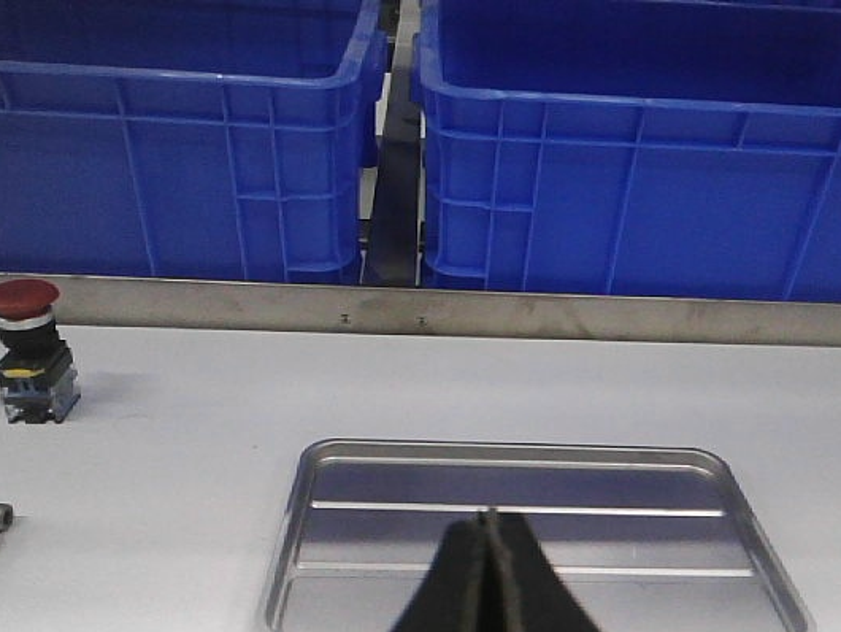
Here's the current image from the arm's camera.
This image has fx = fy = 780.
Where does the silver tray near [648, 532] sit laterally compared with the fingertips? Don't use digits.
eight centimetres to the right
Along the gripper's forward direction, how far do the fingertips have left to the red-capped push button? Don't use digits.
thirty-two centimetres
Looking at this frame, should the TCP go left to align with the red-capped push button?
yep
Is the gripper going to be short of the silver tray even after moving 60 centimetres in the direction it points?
nope
